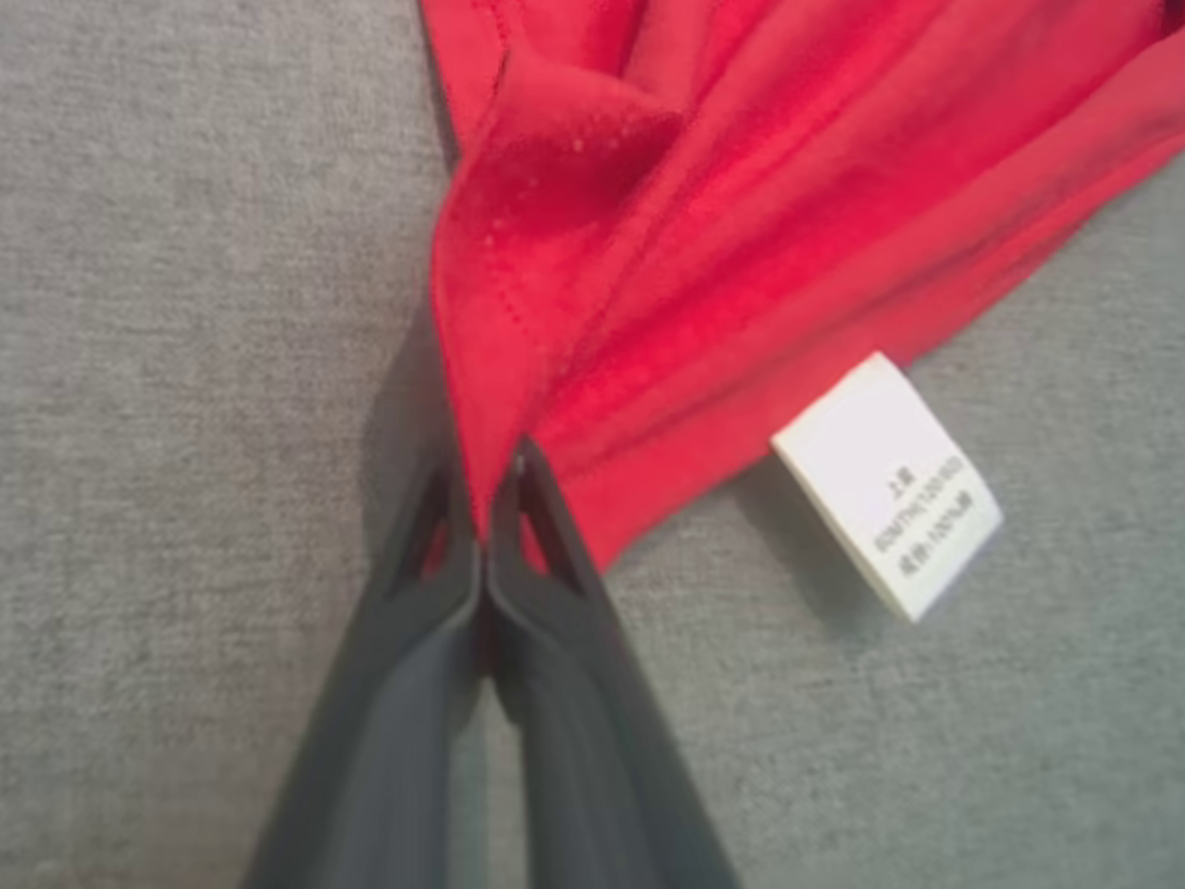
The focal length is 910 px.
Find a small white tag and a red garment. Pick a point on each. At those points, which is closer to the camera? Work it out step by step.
Small white tag: at (879, 465), depth ≈ 13.1 cm
Red garment: at (838, 26), depth ≈ 17.8 cm
Depths: 13.1 < 17.8
Closer to the camera: small white tag
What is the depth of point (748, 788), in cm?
12.0
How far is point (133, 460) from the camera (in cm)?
10.7
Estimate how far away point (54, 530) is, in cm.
10.1
